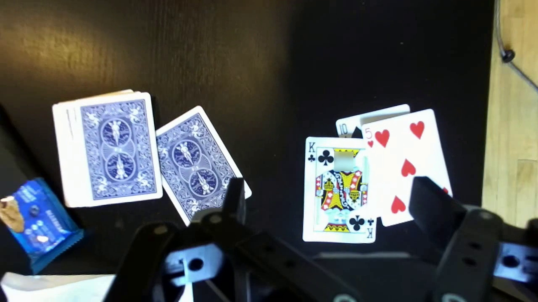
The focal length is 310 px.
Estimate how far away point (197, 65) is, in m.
0.27
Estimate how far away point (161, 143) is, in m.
0.27
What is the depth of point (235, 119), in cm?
26.7
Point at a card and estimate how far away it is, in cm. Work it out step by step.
Position in the image: (199, 168)
Endpoints: (162, 183), (225, 146)
Size in pixels = √((225 - 162)² + (183 - 146)²) = 73 px
True size ≈ 6.3 cm
Depth = focal length · true size / size in pixels = 310 · 6.3 / 73 = 26.8 cm
